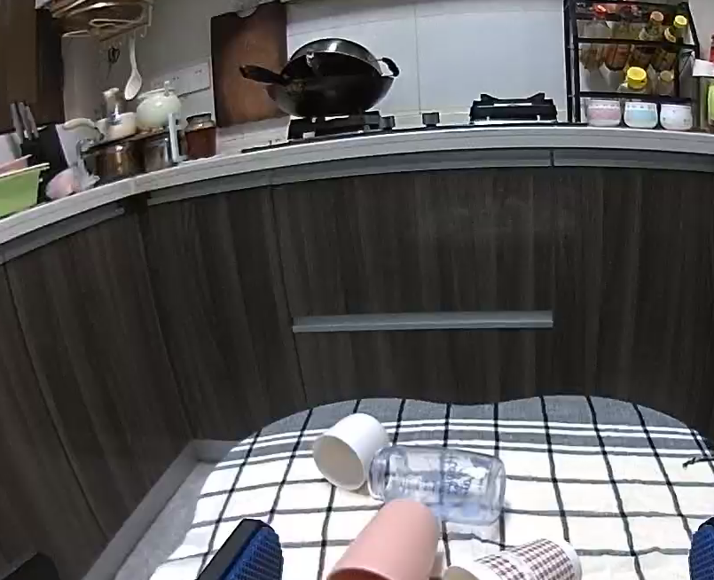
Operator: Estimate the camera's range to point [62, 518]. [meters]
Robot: 0.97m
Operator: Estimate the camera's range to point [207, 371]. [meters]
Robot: 1.40m
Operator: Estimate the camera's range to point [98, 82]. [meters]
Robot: 1.74m
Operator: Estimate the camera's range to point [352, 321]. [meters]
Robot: 1.24m
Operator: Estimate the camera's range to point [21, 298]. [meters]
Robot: 0.94m
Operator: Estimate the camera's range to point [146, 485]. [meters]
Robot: 1.28m
